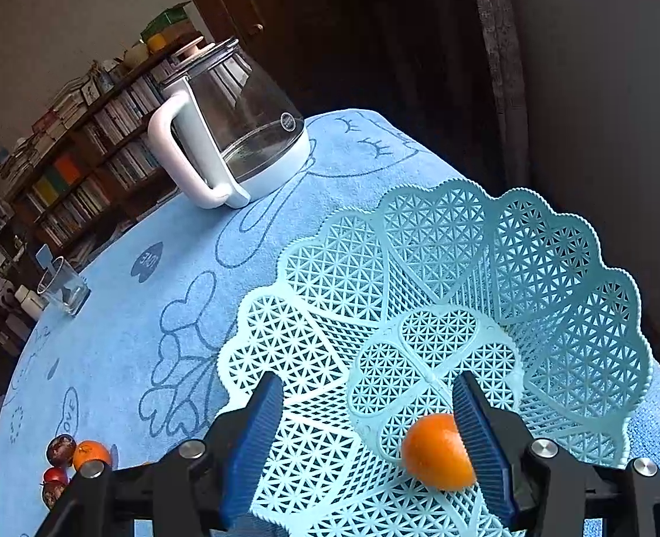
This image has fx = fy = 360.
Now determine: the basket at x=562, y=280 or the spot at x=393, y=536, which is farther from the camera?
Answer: The basket at x=562, y=280.
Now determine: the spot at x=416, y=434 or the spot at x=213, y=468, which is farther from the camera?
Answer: The spot at x=416, y=434.
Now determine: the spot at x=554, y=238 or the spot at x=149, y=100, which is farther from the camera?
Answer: The spot at x=149, y=100.
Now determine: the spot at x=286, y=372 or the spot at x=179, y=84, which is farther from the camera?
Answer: The spot at x=179, y=84.
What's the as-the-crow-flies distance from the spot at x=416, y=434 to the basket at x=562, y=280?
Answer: 112 mm.
